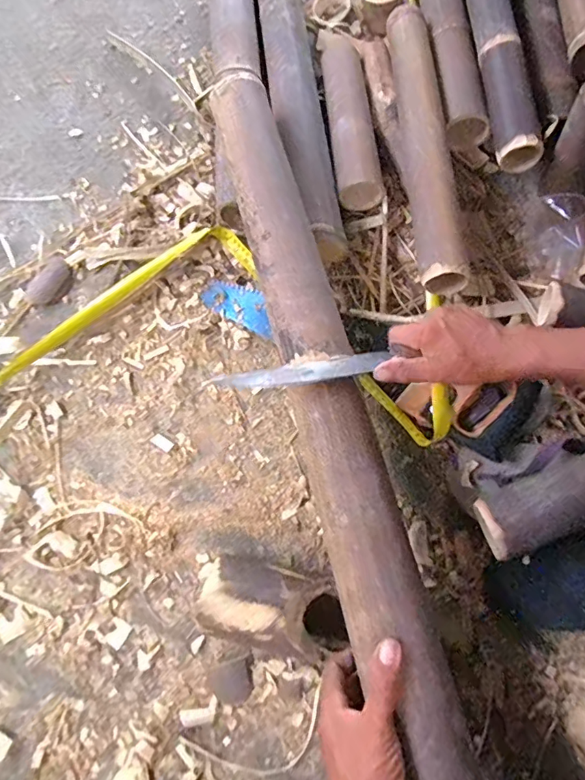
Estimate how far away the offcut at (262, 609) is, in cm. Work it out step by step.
Edge pixels: (198, 593), (349, 642)
Real size ~ 17.5 cm
Apparent size = sqrt((349 - 198)**2 + (642 - 593)**2) = 159 px
Focal length ~ 490 px
Distance from the camera = focal length * real size / apparent size = 490 * 17.5 / 159 = 53.9 cm
